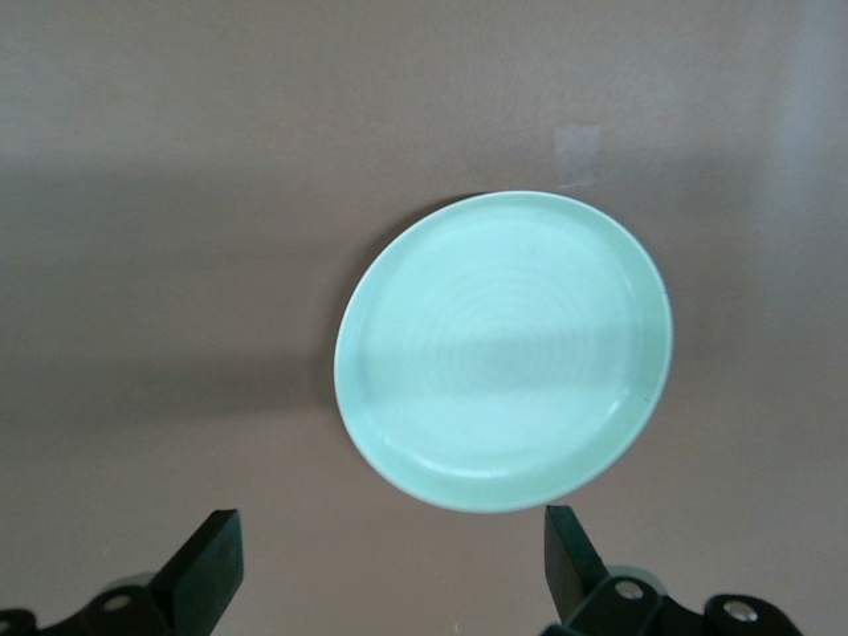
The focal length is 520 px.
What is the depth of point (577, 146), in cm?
26.0
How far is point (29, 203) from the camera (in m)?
0.235
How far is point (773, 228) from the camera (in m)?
0.289
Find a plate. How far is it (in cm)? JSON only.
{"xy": [505, 341], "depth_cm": 28.8}
